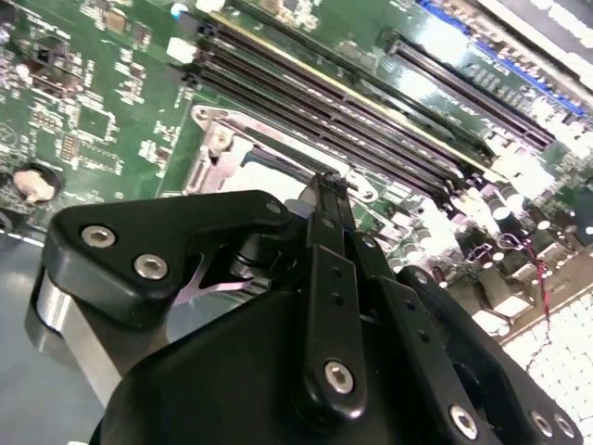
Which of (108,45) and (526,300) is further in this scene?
(526,300)

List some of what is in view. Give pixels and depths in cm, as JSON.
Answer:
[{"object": "cover", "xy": [215, 153], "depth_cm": 18.2}]

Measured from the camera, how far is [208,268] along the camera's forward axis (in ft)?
0.345

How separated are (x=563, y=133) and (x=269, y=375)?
18.5cm

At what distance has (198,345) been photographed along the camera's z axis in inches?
2.57

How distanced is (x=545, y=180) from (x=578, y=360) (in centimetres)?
9.2

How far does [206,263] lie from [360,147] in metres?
0.108

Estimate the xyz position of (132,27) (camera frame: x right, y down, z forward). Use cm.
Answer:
(-6.8, -8.0, 15.0)

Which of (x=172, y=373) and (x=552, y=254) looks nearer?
(x=172, y=373)

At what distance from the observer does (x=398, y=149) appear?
17.6cm

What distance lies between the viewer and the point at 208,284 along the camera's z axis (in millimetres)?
103

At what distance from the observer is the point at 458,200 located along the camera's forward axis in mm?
181

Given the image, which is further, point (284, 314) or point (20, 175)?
point (20, 175)

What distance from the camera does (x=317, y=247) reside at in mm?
99

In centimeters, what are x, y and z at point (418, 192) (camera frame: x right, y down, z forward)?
(6.4, -1.5, 19.0)

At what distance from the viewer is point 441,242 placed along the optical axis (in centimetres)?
21.8

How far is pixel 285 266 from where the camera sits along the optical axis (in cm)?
11.2
